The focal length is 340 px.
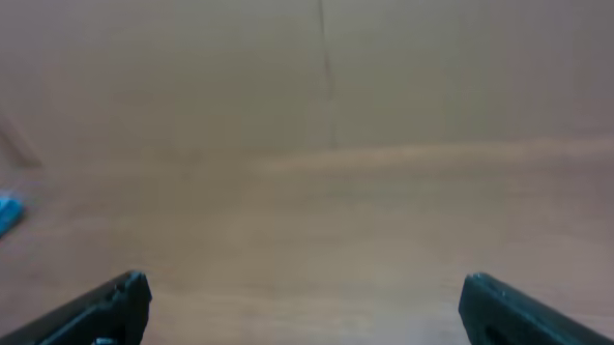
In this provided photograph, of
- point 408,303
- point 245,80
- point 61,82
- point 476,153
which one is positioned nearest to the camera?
point 408,303

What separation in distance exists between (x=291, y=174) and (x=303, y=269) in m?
0.250

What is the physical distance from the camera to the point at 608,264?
14.90 inches

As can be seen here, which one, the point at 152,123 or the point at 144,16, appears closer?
the point at 144,16

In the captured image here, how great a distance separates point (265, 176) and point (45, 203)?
1.657ft

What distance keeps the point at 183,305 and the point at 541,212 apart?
1.623 feet

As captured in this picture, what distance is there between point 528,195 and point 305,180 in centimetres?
35.7

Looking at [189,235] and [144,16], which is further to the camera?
[144,16]

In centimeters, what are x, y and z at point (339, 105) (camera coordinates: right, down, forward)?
(6.5, -13.6, 67.5)

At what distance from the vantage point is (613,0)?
1.682 ft

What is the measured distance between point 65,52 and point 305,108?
54.0 centimetres

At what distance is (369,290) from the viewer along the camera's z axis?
40.4cm

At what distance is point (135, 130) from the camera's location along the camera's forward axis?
79.3 centimetres

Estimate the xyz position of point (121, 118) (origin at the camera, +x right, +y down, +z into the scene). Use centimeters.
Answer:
(-43.7, -12.7, 78.4)

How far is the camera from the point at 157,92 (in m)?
0.729

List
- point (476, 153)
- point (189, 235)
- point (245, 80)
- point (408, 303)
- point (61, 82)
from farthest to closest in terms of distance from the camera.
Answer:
point (61, 82) > point (245, 80) > point (476, 153) > point (189, 235) > point (408, 303)

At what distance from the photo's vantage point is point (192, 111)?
2.426 feet

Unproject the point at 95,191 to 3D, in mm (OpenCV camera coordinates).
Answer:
(-473, 42, 744)

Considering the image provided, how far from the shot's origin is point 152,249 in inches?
21.10

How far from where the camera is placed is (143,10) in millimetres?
639

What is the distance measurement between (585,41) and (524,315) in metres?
0.671

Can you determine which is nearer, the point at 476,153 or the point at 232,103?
the point at 476,153

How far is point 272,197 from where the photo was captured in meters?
0.606
